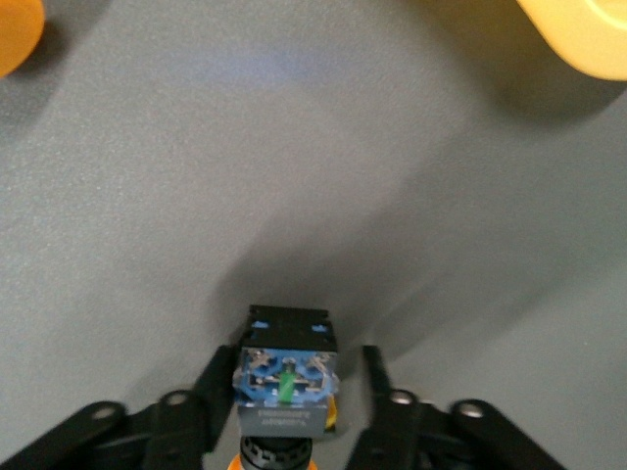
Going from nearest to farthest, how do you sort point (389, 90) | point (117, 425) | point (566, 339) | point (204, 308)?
point (117, 425)
point (389, 90)
point (204, 308)
point (566, 339)

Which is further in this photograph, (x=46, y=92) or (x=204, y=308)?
(x=204, y=308)

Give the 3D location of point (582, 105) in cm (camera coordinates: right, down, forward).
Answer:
(9.8, -4.8, 13.8)

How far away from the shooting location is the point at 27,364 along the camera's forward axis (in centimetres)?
15.2

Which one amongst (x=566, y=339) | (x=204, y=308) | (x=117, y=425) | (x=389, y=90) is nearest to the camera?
(x=117, y=425)

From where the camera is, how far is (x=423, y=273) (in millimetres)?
157

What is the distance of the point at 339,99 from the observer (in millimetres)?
130

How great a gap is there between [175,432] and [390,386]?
6.7 cm

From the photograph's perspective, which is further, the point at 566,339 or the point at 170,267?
the point at 566,339

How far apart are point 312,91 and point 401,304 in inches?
3.63

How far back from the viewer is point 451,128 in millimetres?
137

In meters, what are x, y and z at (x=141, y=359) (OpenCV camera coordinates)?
(-0.073, 0.051, 0.156)

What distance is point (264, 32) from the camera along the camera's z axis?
4.76 inches

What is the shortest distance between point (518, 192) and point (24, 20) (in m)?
0.17

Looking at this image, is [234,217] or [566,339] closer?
[234,217]

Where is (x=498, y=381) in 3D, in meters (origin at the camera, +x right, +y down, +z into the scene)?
(0.088, 0.070, 0.181)

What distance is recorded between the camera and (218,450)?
17.7cm

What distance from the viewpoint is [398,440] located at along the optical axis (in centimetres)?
9.1

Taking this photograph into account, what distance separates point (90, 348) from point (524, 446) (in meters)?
0.15

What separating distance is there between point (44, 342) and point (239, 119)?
0.12 meters

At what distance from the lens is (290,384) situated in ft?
0.41

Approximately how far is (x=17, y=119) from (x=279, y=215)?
9.1cm

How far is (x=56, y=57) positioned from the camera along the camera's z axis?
0.383ft
